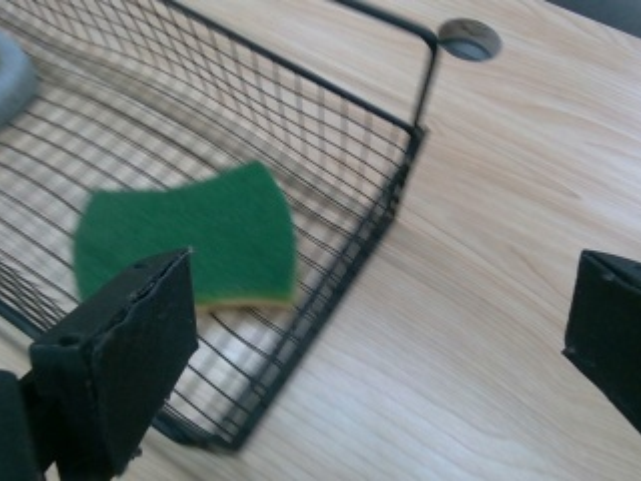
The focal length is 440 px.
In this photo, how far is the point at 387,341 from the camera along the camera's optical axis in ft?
0.70

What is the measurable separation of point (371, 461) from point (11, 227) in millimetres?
217

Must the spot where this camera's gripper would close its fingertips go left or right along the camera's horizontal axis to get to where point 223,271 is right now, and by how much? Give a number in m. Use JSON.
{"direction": "left", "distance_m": 0.061}

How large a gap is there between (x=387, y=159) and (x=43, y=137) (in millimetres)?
206

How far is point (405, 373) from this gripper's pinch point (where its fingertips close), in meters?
0.11

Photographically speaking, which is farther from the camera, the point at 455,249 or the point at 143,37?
the point at 143,37

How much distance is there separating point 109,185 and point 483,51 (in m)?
0.27

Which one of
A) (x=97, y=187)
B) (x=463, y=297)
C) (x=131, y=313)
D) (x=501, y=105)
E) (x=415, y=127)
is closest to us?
(x=131, y=313)

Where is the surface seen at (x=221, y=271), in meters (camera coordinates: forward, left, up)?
(0.211, 0.047, -0.015)

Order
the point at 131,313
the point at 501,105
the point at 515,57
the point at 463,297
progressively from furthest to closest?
the point at 515,57 → the point at 501,105 → the point at 463,297 → the point at 131,313

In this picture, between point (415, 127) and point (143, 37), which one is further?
point (143, 37)

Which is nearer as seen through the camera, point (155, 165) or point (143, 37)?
point (155, 165)

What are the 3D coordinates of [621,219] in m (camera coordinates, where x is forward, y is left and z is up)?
(0.250, -0.180, 0.013)

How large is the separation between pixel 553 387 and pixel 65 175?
0.28 metres

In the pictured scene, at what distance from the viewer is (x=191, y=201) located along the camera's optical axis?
0.720ft

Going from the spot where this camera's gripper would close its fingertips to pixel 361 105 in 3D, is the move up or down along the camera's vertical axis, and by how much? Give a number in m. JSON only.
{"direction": "up", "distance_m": 0.065}

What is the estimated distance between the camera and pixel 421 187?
10.10 inches

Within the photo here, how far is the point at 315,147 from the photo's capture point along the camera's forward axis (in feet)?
0.86

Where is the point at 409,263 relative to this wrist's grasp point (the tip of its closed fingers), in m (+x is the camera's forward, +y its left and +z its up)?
(0.121, -0.034, -0.006)

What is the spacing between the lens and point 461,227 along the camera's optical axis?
0.24 m

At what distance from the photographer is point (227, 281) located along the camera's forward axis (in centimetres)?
21.0

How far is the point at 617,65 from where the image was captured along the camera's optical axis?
314 millimetres

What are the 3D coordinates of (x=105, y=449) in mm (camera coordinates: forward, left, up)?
(64, 31, -30)

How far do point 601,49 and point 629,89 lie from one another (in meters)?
0.04

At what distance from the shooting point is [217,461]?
187mm

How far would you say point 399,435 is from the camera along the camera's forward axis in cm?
19.3
